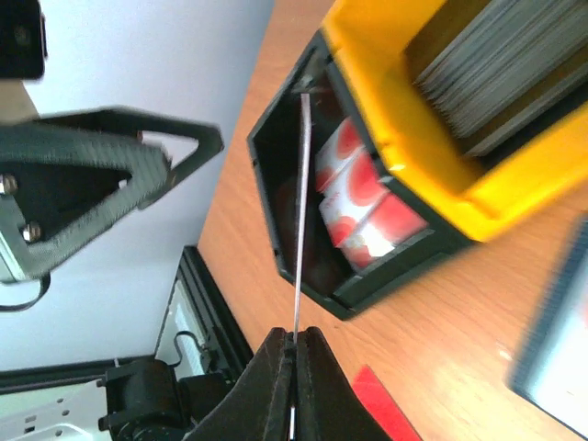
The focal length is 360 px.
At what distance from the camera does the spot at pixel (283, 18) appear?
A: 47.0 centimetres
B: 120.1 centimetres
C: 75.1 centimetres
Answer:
A: 47.0 centimetres
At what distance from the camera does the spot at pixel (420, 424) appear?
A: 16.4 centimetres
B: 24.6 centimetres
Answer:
B: 24.6 centimetres
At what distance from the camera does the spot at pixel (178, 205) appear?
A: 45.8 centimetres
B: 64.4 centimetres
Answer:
B: 64.4 centimetres
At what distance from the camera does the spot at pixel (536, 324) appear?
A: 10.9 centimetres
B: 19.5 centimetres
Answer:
B: 19.5 centimetres
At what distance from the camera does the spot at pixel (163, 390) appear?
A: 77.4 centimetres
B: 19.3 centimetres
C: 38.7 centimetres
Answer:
C: 38.7 centimetres
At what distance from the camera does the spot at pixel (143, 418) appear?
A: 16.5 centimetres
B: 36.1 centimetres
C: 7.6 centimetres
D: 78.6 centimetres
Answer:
B: 36.1 centimetres
